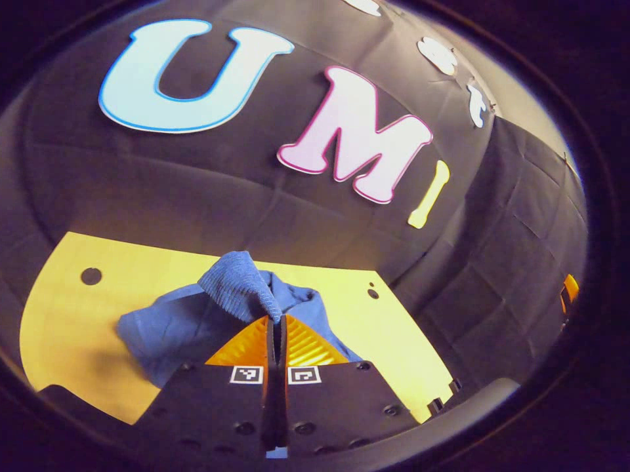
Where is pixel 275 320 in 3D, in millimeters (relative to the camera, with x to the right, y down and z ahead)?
(-25, 65, 129)

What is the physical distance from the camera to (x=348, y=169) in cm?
46.2

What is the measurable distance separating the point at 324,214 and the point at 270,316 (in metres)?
0.432

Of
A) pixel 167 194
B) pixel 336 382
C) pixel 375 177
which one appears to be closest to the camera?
pixel 336 382

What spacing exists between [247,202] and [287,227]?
13.6 cm

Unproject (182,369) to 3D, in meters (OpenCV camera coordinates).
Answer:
(-0.052, 0.064, 0.057)

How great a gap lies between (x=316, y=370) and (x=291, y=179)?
0.406 meters

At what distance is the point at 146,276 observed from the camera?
0.371 meters

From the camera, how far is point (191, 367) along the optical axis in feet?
0.199

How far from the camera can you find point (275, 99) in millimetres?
285

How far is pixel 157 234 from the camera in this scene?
351 millimetres

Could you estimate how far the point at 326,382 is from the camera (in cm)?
6.2

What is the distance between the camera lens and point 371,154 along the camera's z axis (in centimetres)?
46.1

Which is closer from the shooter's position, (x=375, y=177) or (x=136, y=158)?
(x=136, y=158)

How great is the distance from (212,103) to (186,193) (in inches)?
7.55

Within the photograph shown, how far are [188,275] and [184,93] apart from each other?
457 mm

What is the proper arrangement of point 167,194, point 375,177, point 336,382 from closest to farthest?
point 336,382
point 167,194
point 375,177

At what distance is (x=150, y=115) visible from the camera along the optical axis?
0.639 feet

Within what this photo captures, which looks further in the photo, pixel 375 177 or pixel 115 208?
pixel 375 177

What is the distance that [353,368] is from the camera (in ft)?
0.235

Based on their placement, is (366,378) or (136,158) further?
(136,158)

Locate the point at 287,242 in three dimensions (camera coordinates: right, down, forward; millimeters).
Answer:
(-74, 21, 558)

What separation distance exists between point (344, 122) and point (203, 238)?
0.418 metres
